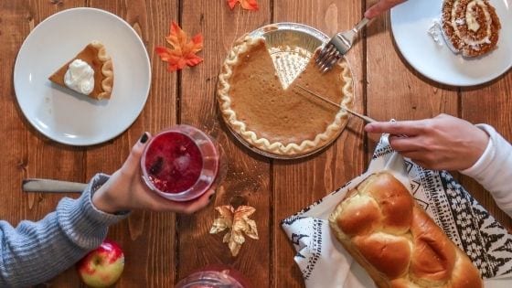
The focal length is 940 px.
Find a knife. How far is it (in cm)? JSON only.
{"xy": [338, 105], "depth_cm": 152.5}
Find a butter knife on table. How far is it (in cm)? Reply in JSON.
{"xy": [51, 186], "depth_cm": 153.0}
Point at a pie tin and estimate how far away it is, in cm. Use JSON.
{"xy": [289, 66], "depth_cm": 155.2}
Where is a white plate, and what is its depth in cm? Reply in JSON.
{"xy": [69, 103], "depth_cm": 153.4}
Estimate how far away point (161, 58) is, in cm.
155.2
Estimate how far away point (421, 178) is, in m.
1.524
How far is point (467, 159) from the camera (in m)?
1.467
